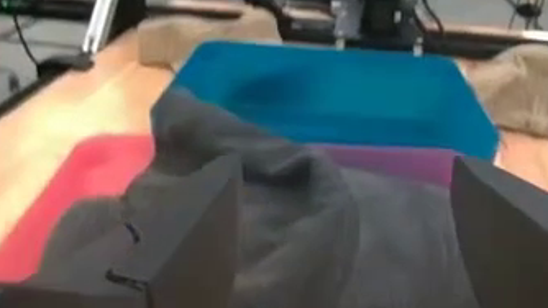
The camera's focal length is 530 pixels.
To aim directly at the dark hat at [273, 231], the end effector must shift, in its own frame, down.
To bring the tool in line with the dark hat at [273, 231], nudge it left.
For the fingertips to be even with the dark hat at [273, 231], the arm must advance 10.8 centimeters.
